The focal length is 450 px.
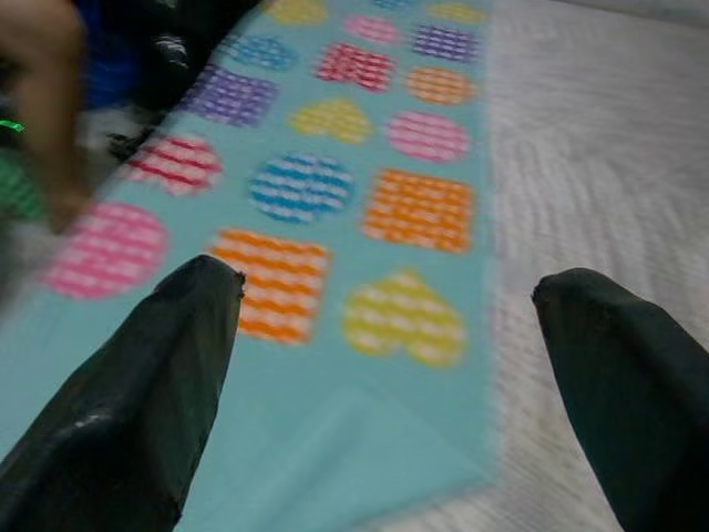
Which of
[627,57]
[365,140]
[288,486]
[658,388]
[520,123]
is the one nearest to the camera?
[658,388]

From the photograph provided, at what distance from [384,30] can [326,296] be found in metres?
0.675

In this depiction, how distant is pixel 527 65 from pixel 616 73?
18.4 centimetres

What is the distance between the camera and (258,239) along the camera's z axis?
1.722 ft

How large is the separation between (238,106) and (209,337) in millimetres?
688

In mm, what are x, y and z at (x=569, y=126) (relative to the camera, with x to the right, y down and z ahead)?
(363, -229, 759)

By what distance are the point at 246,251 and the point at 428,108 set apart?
1.373 feet

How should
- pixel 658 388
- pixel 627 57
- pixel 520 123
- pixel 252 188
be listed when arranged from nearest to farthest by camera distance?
pixel 658 388
pixel 252 188
pixel 520 123
pixel 627 57

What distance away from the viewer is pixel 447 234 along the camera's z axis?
562mm

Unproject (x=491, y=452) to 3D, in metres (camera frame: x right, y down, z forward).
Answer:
(0.117, 0.161, 0.384)

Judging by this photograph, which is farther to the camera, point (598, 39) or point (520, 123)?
point (598, 39)

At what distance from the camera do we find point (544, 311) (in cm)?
10.1

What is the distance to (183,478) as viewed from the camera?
0.239 ft

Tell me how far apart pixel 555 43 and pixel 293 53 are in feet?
1.889

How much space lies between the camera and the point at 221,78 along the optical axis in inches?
29.43

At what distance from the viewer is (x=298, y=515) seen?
338mm

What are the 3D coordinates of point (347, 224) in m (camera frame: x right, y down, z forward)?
(-0.009, -0.047, 0.556)

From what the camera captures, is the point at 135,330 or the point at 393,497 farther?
the point at 393,497

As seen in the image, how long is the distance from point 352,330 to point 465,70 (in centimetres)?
61.5

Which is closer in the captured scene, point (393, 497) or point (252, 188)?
point (393, 497)

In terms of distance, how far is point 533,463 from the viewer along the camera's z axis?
15.09 inches

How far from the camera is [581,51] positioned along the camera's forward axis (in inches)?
37.77

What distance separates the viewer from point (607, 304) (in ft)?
0.257
